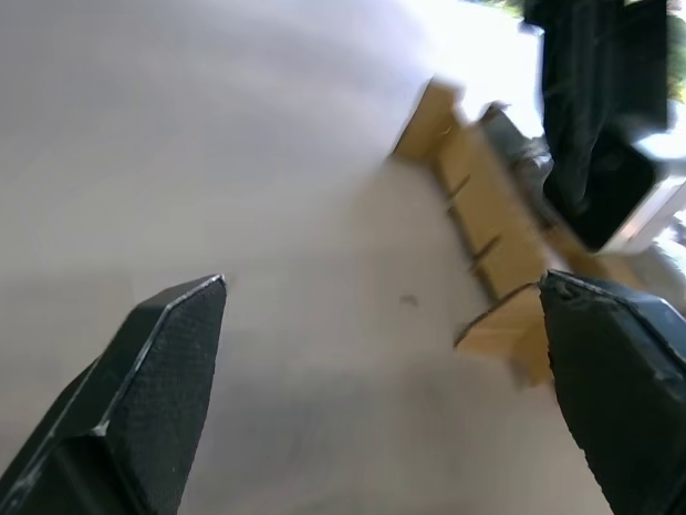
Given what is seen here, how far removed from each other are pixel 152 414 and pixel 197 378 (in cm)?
1.8

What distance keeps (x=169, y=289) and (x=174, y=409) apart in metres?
0.023

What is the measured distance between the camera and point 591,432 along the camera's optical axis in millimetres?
79

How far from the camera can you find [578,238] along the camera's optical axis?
178 millimetres

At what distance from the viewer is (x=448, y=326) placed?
7.28 inches

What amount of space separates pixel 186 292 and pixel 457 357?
12.2 cm

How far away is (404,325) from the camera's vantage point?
0.177 metres

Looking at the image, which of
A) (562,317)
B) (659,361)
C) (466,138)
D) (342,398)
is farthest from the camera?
(466,138)

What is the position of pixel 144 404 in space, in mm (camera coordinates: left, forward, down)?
(29, 64, 22)

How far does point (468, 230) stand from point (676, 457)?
0.577ft

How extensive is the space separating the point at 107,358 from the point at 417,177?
0.225 metres

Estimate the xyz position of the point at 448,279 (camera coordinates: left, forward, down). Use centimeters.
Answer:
(-5.0, 20.8, 1.0)

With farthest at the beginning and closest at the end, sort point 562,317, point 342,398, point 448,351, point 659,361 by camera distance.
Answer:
point 448,351, point 342,398, point 562,317, point 659,361

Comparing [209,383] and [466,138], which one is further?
[466,138]

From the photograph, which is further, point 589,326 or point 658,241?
point 658,241

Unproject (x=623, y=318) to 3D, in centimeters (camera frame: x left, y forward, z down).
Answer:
(-4.6, 7.1, 1.0)

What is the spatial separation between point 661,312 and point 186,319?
0.080 metres

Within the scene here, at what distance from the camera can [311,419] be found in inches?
5.23

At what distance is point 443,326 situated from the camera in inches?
7.24

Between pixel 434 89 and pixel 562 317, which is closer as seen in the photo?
pixel 562 317

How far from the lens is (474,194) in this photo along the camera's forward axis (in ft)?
0.742

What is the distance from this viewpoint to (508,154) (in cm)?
23.0

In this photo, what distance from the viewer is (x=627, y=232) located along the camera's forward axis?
0.539ft
